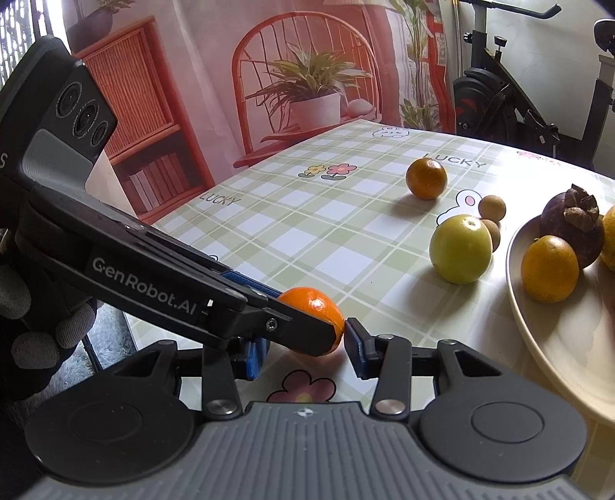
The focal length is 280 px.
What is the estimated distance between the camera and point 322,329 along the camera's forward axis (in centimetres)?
13.4

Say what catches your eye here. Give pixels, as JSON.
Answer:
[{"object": "mandarin", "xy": [313, 308]}]

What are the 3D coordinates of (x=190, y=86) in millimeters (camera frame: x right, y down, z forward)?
(-257, -376, 533)

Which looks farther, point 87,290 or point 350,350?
point 350,350

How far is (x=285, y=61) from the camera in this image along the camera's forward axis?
0.59m

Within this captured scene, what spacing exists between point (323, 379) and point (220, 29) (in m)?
0.71

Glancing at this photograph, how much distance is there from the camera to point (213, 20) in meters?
0.47

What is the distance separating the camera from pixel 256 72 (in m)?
0.58

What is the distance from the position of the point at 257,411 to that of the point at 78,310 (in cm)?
11.8

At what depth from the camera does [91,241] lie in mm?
63

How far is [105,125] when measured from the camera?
126 millimetres

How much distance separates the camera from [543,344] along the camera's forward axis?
0.12m

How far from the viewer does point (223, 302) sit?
83mm

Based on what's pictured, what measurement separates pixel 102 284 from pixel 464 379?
0.336 ft

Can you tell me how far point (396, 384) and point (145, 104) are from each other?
0.68 meters

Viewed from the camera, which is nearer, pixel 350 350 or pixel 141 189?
pixel 350 350

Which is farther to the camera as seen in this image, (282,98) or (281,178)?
(282,98)

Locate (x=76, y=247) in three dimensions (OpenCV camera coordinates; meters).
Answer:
(-0.064, -0.002, 0.062)
